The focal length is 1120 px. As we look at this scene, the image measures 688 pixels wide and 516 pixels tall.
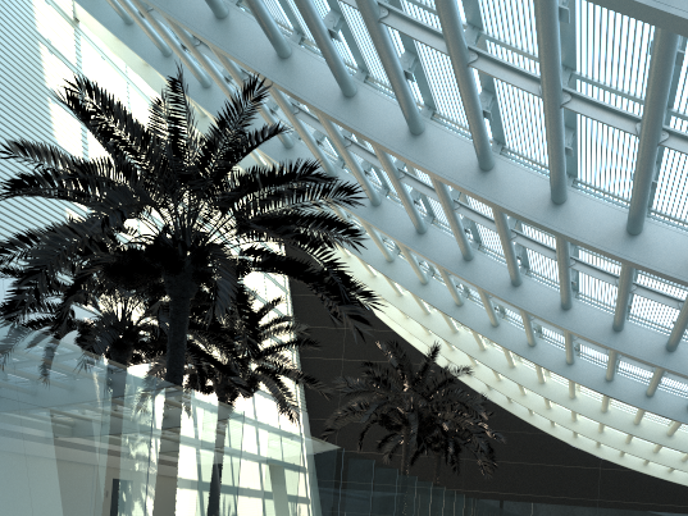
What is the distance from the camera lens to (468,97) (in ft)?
38.1

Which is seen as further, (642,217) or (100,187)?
(100,187)

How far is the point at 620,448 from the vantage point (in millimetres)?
35898

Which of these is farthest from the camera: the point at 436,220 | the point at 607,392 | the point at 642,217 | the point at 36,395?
the point at 607,392

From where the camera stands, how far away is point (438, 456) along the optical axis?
4051cm

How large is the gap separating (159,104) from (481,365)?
77.1ft

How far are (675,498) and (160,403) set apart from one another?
3445 cm

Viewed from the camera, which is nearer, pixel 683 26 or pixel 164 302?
pixel 683 26

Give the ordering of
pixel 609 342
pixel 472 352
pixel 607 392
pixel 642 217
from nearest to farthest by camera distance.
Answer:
pixel 642 217 → pixel 609 342 → pixel 607 392 → pixel 472 352

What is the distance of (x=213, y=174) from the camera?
1458 centimetres

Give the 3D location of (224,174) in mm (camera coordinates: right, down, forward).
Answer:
(-1463, -981, 14605)

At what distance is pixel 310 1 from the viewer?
1209cm

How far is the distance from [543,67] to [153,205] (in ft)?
17.9

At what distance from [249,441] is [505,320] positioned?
12665 millimetres

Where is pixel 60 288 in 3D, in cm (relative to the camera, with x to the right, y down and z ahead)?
(-494, 59, 2037)

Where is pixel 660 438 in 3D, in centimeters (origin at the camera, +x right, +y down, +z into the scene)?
(867, 481, 2992)

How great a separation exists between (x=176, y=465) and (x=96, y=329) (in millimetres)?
8241

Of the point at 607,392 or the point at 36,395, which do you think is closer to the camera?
the point at 36,395

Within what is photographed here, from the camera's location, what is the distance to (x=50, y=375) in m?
8.88

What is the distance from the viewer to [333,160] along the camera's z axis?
20792mm

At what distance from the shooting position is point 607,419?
30.3m

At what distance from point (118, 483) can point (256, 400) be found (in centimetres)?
2831

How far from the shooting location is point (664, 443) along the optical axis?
2986 centimetres
